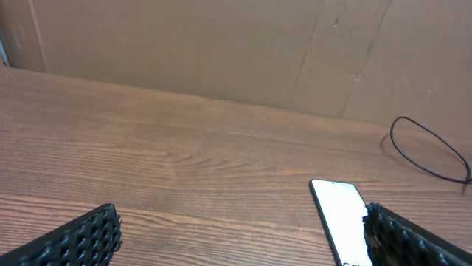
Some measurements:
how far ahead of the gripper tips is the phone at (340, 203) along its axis 19.5 centimeters
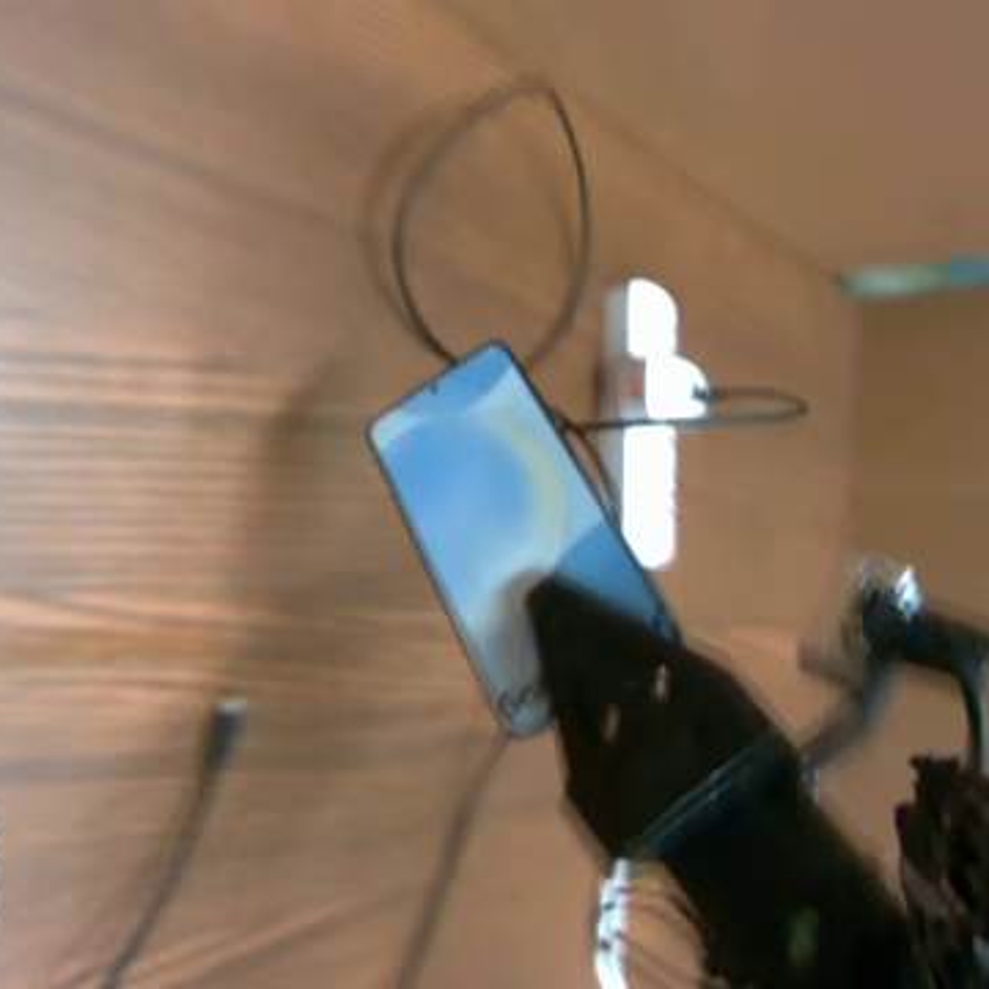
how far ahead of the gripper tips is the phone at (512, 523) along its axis 24.7 centimeters
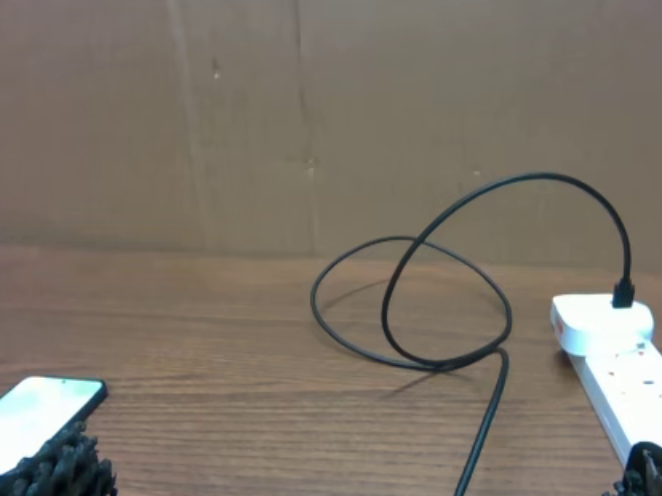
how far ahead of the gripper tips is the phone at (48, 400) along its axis 24.5 centimeters
